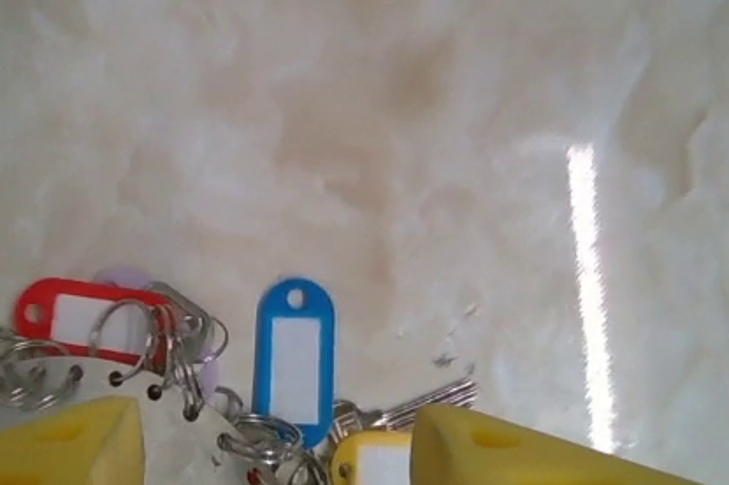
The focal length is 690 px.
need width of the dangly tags About 2.3 centimetres across.
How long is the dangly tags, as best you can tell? It comes to about 4.3 centimetres.
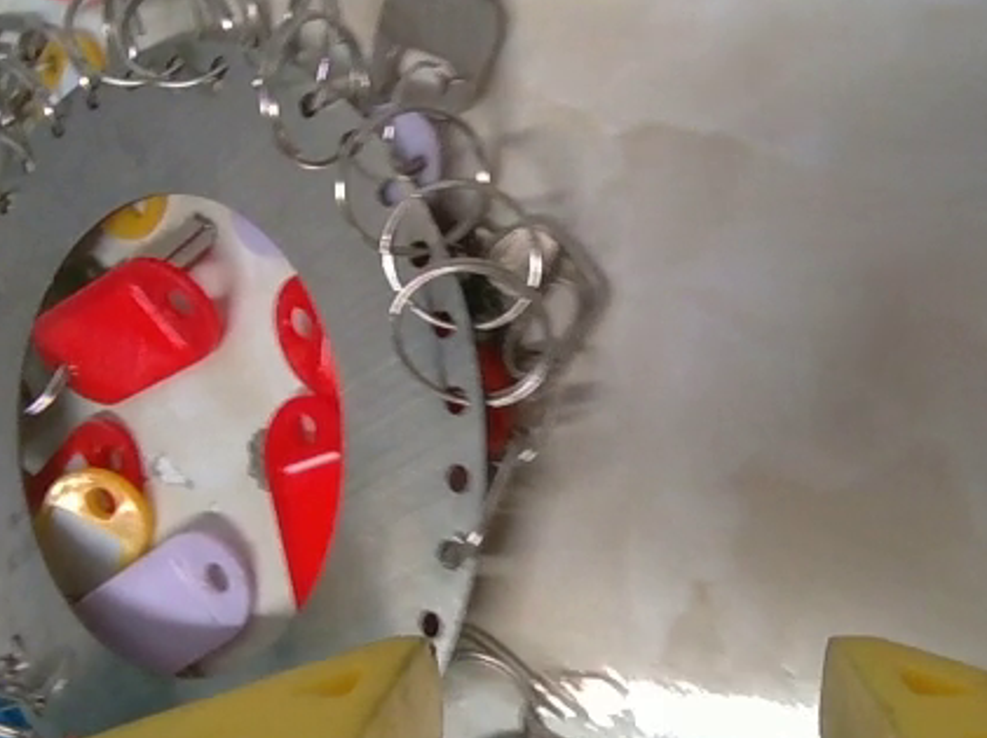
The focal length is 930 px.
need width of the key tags About 2.2 centimetres across.
